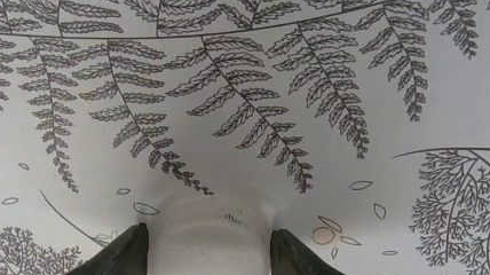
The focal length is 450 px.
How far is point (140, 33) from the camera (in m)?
0.117
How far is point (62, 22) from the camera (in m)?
0.116
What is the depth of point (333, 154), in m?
0.133
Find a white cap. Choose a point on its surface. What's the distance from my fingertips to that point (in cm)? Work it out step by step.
Where the fingertips would meet: at (207, 236), depth ≈ 14.9 cm
White cap: at (208, 242), depth ≈ 13.7 cm
Forward = object depth − fingertip depth = 13.7 − 14.9 = -1.2 cm
Right of the fingertips ≈ 0.1 cm
Down from the fingertips ≈ 0.0 cm
Distance = √(forward² + right² + down²) = √((-1.2)² + 0.1² + 0.0²) = 1.2 cm
